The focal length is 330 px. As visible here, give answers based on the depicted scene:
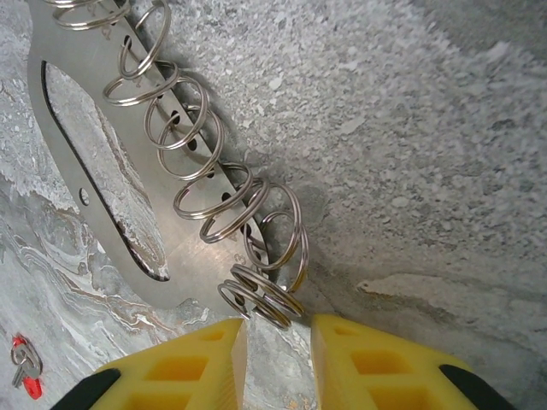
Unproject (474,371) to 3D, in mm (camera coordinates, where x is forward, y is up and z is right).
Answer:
(74, -37, 45)

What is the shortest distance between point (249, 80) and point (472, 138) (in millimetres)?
55

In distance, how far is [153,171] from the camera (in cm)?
11.5

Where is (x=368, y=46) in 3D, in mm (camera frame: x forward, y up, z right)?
(71, 34, 20)

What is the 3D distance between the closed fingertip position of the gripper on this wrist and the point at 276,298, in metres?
0.009

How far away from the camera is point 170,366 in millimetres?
71

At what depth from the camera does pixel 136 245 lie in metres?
0.13

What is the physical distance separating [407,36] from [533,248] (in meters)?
0.05

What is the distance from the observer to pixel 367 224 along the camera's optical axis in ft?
0.26

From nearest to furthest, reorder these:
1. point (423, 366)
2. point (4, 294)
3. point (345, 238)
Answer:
point (423, 366) < point (345, 238) < point (4, 294)

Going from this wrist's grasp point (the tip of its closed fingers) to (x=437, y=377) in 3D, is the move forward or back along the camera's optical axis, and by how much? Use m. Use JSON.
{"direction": "back", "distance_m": 0.034}

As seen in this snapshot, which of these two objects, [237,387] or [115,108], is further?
[115,108]

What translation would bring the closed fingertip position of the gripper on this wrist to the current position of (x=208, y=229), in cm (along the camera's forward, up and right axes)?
(1.2, 2.8, -2.2)

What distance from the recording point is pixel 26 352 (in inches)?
8.69

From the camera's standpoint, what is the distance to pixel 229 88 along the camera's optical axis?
0.303ft

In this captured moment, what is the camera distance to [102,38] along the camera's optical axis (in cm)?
11.3

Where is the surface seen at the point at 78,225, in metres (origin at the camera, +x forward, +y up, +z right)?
(0.154, -0.010, -0.091)

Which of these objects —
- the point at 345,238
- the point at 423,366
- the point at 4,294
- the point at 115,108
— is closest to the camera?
the point at 423,366

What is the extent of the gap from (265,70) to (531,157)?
61 mm

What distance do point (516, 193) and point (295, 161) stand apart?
0.157 feet

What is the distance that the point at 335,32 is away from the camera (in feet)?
0.24

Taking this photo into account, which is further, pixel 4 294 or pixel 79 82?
pixel 4 294

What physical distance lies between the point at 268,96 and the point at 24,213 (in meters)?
0.17

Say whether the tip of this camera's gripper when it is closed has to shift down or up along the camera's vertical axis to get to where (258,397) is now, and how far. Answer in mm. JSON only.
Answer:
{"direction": "down", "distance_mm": 31}

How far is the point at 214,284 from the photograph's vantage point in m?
0.11

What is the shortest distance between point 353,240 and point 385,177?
0.69 inches
